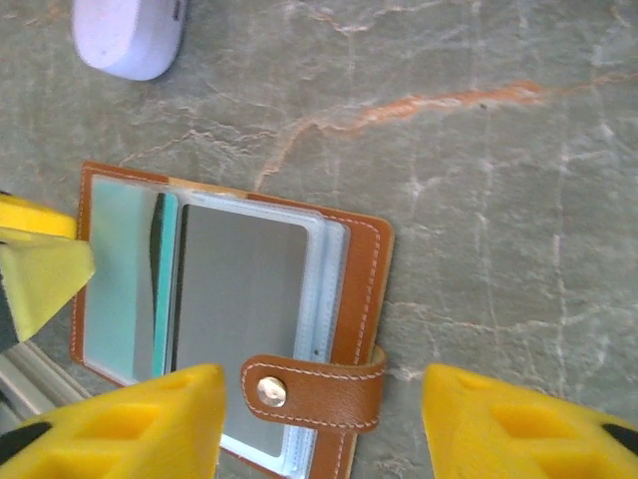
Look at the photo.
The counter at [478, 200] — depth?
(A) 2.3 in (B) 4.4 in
B
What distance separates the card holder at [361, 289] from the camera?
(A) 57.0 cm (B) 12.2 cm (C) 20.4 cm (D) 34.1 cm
B
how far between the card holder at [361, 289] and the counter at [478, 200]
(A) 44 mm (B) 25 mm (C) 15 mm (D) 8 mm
A
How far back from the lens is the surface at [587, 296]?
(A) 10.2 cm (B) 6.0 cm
A
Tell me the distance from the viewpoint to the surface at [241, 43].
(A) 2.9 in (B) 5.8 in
B
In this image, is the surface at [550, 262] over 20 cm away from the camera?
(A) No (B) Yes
A
